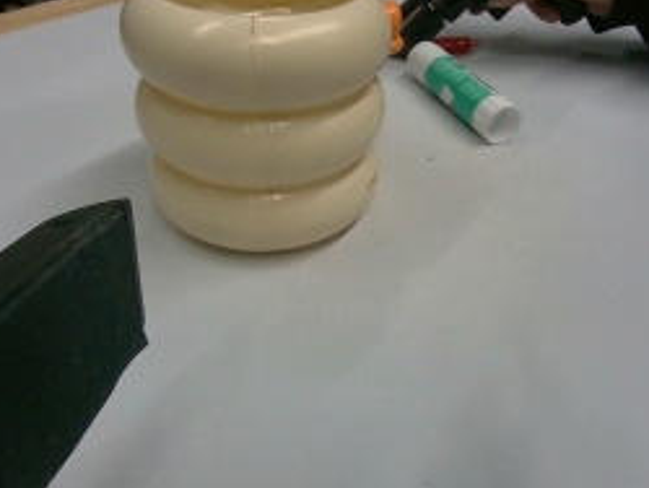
Where along the depth axis is the marker @ column 486, row 112, counting from the camera (centimeters)? Round it. Digits only. -> 32
check: width of the marker @ column 486, row 112 < 1.3 centimeters? Reply YES or NO. -> NO
